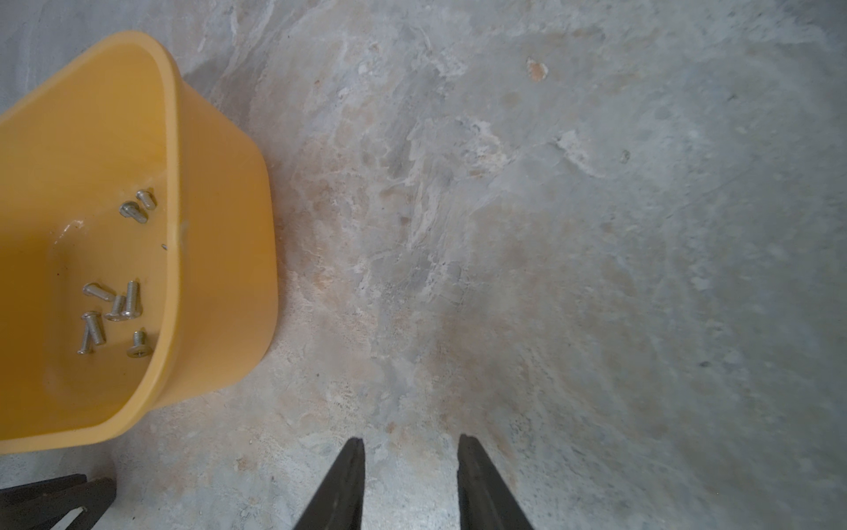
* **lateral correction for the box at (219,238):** Left 81 mm
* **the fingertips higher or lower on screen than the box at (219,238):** Lower
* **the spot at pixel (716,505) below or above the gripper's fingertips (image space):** Below
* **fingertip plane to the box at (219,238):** 56 mm
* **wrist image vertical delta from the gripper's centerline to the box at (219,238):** Up 47 mm
